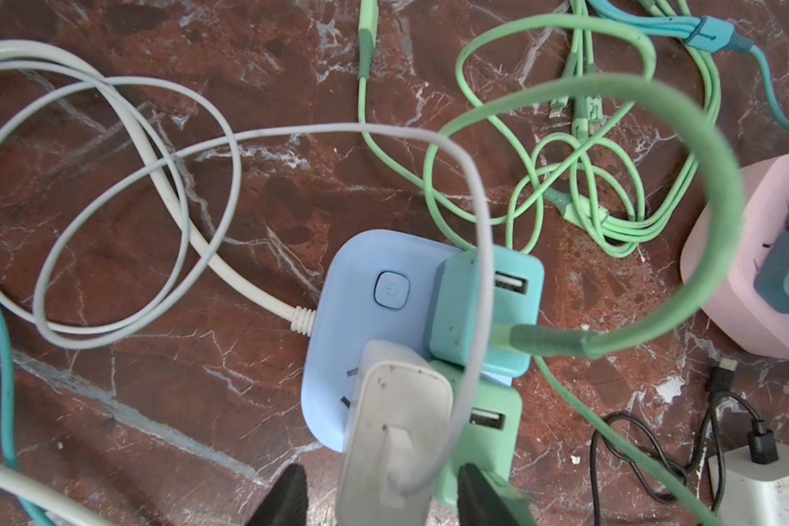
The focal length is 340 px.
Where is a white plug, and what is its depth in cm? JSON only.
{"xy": [397, 429], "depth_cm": 9.4}
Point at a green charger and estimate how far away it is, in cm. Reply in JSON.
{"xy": [485, 446], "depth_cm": 11.4}
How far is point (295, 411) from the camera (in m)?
0.18
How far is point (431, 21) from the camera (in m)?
0.20
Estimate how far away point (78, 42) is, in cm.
16.6
